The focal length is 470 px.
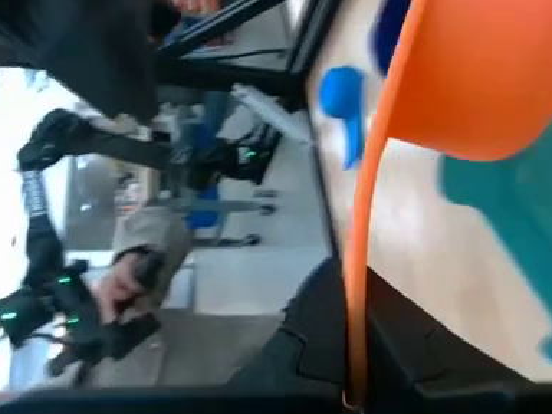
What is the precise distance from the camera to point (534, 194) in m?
0.289

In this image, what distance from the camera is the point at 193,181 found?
2.837ft

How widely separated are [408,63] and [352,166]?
473 mm

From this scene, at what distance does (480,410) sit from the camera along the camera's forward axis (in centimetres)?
4.2

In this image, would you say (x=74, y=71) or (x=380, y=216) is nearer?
(x=74, y=71)

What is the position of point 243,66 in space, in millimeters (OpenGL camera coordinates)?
(-47, 210, -701)

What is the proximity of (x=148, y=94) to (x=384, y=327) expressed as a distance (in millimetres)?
166

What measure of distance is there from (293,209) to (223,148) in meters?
2.291

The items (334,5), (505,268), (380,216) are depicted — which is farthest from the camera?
(334,5)

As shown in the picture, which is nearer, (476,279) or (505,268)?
(505,268)

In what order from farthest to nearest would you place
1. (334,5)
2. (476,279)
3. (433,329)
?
1. (334,5)
2. (476,279)
3. (433,329)

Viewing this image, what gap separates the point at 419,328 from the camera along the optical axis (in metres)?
0.072

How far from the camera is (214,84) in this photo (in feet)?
2.294

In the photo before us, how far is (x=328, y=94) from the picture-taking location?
0.556m

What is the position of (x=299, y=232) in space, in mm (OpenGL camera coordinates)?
(164, -167, -3080)

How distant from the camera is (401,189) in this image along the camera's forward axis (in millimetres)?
455

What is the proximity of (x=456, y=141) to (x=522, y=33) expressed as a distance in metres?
0.025

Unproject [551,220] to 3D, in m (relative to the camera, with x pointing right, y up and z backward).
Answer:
(0.171, -0.008, -0.275)

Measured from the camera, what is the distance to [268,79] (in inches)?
27.87

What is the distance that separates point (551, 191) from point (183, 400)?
0.996 feet

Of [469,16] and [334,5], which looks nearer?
[469,16]

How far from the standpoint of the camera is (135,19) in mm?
213

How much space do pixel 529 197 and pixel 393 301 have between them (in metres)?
0.254
